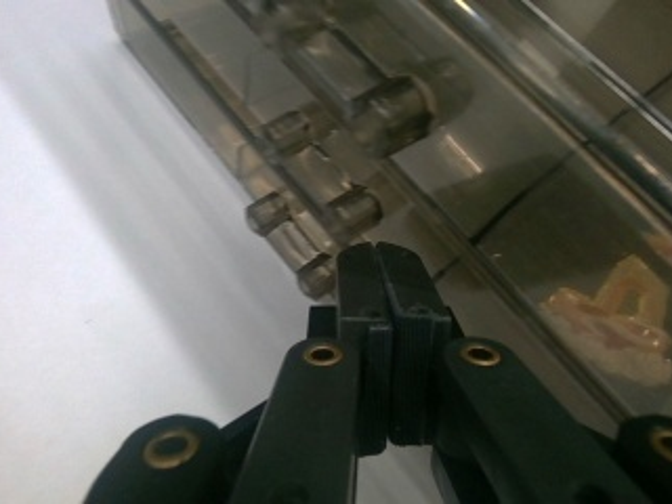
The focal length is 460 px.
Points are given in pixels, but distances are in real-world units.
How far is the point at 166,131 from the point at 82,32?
0.059 m

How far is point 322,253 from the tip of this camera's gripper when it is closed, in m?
0.021

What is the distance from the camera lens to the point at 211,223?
154 millimetres

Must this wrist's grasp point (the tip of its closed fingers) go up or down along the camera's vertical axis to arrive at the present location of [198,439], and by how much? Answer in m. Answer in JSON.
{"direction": "down", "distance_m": 0.017}

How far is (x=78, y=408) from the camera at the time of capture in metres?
0.123

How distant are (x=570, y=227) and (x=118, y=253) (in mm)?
128

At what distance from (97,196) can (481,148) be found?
0.129 meters

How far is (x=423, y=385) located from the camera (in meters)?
0.073

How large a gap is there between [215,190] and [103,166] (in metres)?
0.039

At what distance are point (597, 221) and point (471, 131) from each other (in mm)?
22

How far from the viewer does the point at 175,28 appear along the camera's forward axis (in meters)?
0.134

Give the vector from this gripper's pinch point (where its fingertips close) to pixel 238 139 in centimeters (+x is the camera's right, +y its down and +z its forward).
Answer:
(-3.6, -4.1, 2.7)

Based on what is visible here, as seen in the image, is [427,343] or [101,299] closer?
[427,343]

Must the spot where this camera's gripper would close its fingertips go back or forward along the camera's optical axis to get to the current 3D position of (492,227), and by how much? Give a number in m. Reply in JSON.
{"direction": "back", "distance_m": 0.034}

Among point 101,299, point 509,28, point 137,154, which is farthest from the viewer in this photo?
point 137,154

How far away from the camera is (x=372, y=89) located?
0.074 m

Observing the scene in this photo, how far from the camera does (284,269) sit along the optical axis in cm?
15.2

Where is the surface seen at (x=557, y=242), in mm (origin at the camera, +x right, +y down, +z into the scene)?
(34, -1, 72)

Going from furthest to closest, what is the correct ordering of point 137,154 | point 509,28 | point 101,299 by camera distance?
point 137,154 > point 101,299 > point 509,28

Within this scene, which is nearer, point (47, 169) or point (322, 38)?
point (322, 38)

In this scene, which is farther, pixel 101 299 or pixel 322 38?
pixel 101 299

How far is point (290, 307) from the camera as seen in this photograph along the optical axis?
0.482 ft

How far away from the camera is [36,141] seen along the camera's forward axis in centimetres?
15.4

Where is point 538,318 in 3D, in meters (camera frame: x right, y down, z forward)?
(0.033, 0.011, 0.075)

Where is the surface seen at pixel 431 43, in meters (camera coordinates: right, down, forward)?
(0.014, -0.031, 0.068)

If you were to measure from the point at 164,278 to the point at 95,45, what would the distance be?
0.104 meters

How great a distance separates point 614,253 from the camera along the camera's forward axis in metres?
0.066
